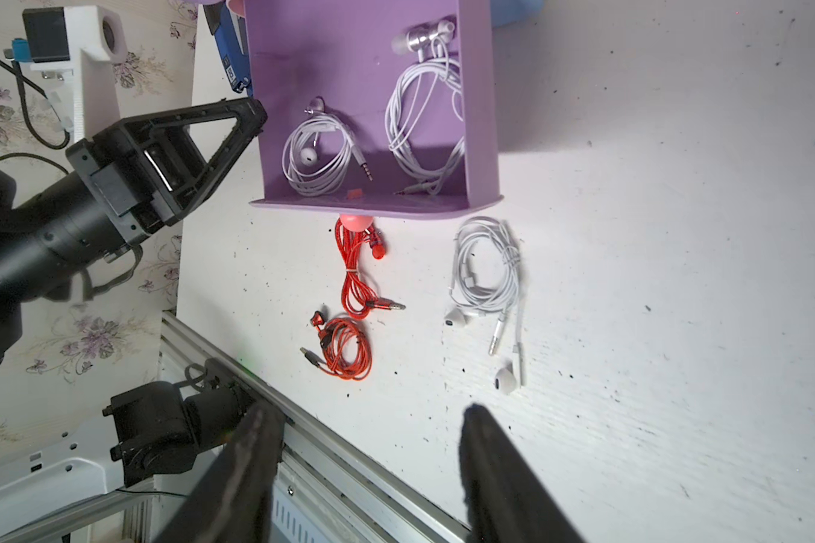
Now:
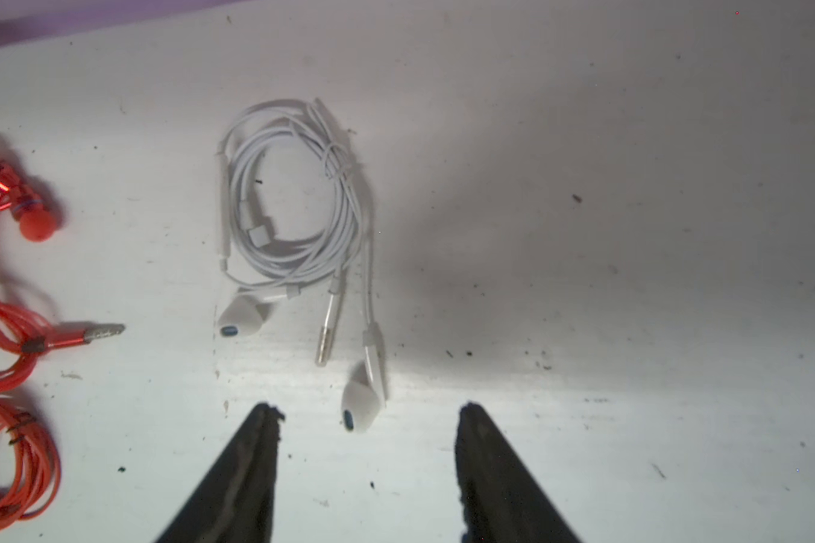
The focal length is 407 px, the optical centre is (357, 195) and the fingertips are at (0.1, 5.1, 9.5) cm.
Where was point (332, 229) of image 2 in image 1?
[503, 288]
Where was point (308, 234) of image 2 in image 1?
[491, 286]
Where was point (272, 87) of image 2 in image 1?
[483, 209]
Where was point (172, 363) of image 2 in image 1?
[423, 331]
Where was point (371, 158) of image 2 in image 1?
[530, 256]
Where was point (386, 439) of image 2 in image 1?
[519, 406]
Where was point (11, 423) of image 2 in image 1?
[356, 334]
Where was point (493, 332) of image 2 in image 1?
[587, 369]
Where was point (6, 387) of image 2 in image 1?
[357, 318]
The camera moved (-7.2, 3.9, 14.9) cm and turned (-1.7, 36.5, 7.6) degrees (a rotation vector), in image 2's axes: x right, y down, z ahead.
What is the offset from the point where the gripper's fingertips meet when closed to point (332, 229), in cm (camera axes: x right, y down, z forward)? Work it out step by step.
In image 1: (503, 288)
Lens distortion: small
Corrected for the turn = (503, 288) rotated by (1.7, -36.5, -7.6) degrees = (245, 271)
Shift in x = 245 − 332 = -87 px
Pixels from centre = 245 − 357 = -112 px
Depth = (focal length × move right − pixels from centre × move ahead) ÷ shift = (407 × (-7.2) − (-112) × 14.9) ÷ (-87) = (-2930.4 − (-1668.8)) ÷ (-87) = -1261.6 ÷ (-87) = 14.5 cm
Right of the camera = (x − centre x) × depth ÷ focal length = (332 − 357) × 14.5 ÷ 407 = -0.9 cm
Down from the camera = (y − centre y) × depth ÷ focal length = (229 − 195) × 14.5 ÷ 407 = 1.2 cm
Offset = (right, down, depth) − fingertips = (-0.9, 1.2, 14.5) − (0.1, 5.1, 9.5) = (-1.0, -3.9, 5.0) cm
Between the fingers? no
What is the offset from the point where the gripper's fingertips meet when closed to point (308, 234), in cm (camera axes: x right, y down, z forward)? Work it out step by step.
In image 1: (491, 286)
Lens distortion: small
Corrected for the turn = (491, 286) rotated by (1.7, -36.5, -7.6) degrees = (234, 272)
Shift in x = 234 − 308 = -74 px
Pixels from centre = 234 − 357 = -123 px
Depth = (focal length × move right − pixels from centre × move ahead) ÷ shift = (407 × (-7.2) − (-123) × 14.9) ÷ (-74) = (-2930.4 − (-1832.7)) ÷ (-74) = -1097.7 ÷ (-74) = 14.8 cm
Right of the camera = (x − centre x) × depth ÷ focal length = (308 − 357) × 14.8 ÷ 407 = -1.8 cm
Down from the camera = (y − centre y) × depth ÷ focal length = (234 − 195) × 14.8 ÷ 407 = 1.4 cm
Offset = (right, down, depth) − fingertips = (-1.8, 1.4, 14.8) − (0.1, 5.1, 9.5) = (-1.9, -3.7, 5.3) cm
Between the fingers? no
